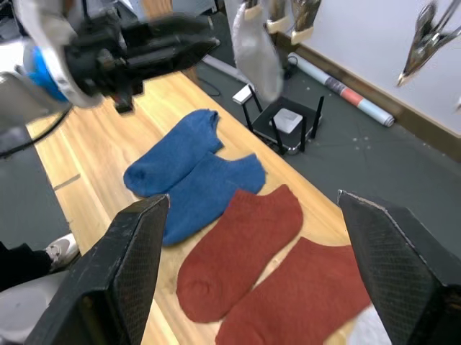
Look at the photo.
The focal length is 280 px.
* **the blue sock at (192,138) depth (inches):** 17.5
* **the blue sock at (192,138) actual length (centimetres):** 17.5
